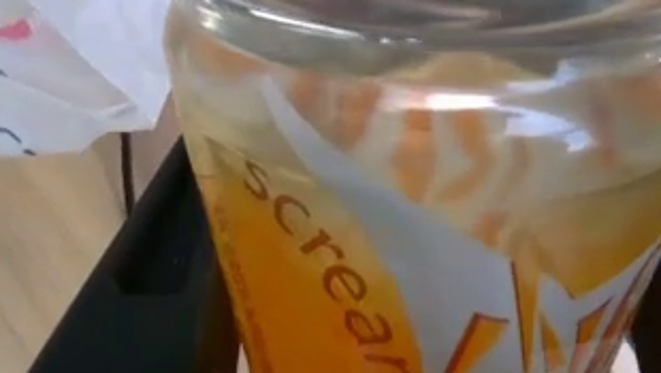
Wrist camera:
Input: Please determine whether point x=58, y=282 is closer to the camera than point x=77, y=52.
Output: No.
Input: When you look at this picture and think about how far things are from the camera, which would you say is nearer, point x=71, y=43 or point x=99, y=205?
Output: Point x=71, y=43.
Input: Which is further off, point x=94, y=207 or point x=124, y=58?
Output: Point x=94, y=207.
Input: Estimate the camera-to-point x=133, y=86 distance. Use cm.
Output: 21.3 centimeters.
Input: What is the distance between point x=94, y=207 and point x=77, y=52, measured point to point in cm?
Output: 12.7 centimeters.
